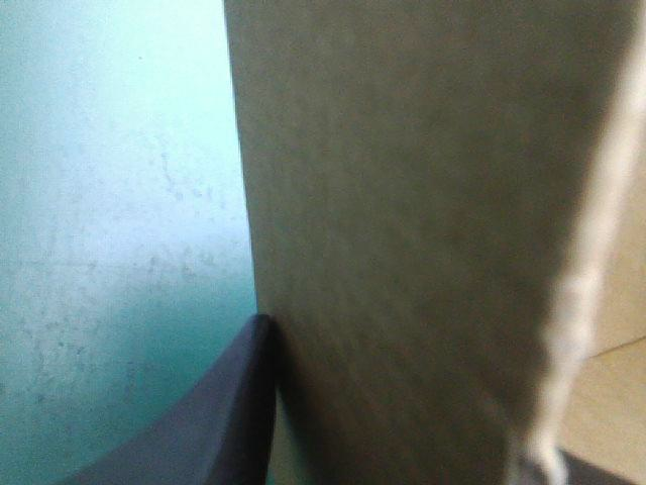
Looking through the camera, point (123, 428) is about 27.2 centimetres away.
The distance between the lens and point (219, 62) is 38.0 centimetres.
The segment joining point (295, 364) and point (219, 62) has a length of 32.3 centimetres.
The depth of point (171, 254) is 31.5 centimetres.
Seen from the camera, point (295, 364) lies at a depth of 10.2 centimetres.
In this image, the depth of point (210, 451) is roughly 6.6 centimetres.
Point (220, 342) is at a depth of 30.9 centimetres.
